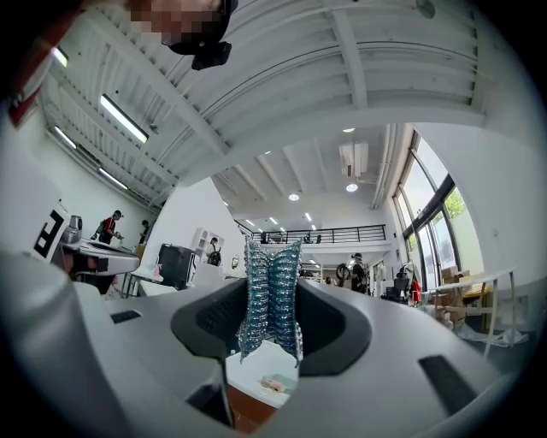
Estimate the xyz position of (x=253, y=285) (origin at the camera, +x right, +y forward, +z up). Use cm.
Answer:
(-1.5, 8.6, -4.8)

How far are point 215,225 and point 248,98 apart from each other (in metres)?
3.59

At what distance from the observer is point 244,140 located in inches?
62.73

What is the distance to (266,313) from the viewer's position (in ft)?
0.27

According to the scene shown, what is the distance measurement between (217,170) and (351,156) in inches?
162.22

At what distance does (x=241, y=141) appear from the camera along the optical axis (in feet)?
5.33

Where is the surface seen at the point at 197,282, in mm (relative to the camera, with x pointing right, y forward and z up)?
(-1093, 1583, -918)

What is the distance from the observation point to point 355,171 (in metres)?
4.16

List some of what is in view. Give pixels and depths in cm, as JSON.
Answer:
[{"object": "scrubber", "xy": [271, 294], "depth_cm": 8.7}]

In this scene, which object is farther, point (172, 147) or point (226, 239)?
point (226, 239)

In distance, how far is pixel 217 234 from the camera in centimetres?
399.6

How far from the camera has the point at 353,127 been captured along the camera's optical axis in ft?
3.35

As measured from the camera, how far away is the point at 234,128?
1.49 metres

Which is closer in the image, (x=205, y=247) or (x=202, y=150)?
(x=202, y=150)

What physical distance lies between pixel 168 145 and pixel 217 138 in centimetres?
115.2

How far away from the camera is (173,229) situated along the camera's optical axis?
252.8cm

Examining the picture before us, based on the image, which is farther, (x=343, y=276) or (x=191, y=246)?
(x=191, y=246)

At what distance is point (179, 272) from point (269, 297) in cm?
259.6
